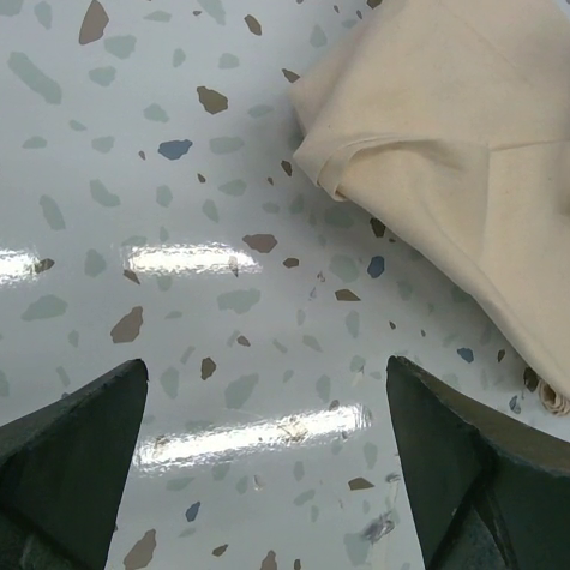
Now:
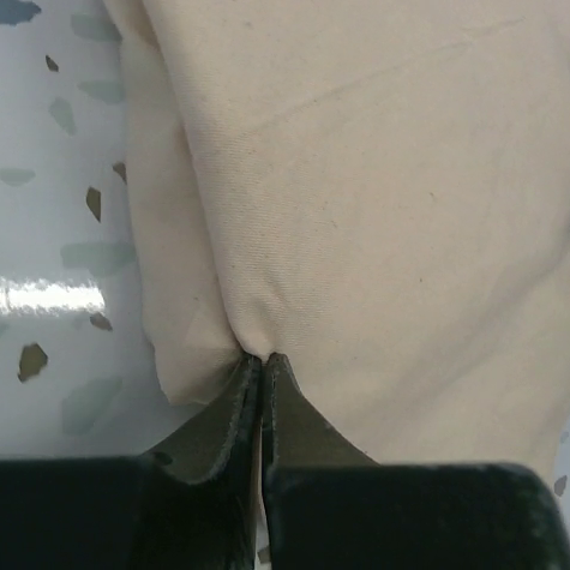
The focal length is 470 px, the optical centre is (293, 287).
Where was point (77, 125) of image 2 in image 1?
[219, 215]
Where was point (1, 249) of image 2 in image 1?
[186, 303]
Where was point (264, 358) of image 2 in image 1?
moved
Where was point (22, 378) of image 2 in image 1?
[203, 378]
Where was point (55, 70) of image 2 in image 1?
[204, 181]
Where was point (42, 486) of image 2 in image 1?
on the gripper
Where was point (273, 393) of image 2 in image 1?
on the gripper
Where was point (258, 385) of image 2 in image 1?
on the gripper
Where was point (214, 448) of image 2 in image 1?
on the gripper
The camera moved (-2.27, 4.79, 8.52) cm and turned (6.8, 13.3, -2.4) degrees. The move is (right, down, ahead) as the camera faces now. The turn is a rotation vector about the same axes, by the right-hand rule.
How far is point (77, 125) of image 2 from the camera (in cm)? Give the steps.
Same point in image 1: (219, 215)
Lens distortion: small
Corrected for the turn = (219, 215) rotated by (-6.8, -13.3, 2.4) degrees = (104, 263)
Parallax in y = 263 − 125 = 138 px
Pixels from centre = 263 − 287 = -24 px
Depth = (focal length × move down − pixels from centre × move ahead) ÷ parallax = (470 × 4.79 − (-24) × 8.52) ÷ 138 = (2251.3 − (-204.48)) ÷ 138 = 2455.78 ÷ 138 = 17.8 cm
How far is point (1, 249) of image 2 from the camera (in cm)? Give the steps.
Same point in image 1: (186, 303)
Lens distortion: small
Corrected for the turn = (186, 303) rotated by (-6.8, -13.3, 2.4) degrees = (59, 356)
Parallax in y = 356 − 249 = 107 px
Pixels from centre = 356 − 287 = 69 px
Depth = (focal length × move down − pixels from centre × move ahead) ÷ parallax = (470 × 4.79 − 69 × 8.52) ÷ 107 = (2251.3 − 587.88) ÷ 107 = 1663.42 ÷ 107 = 15.5 cm
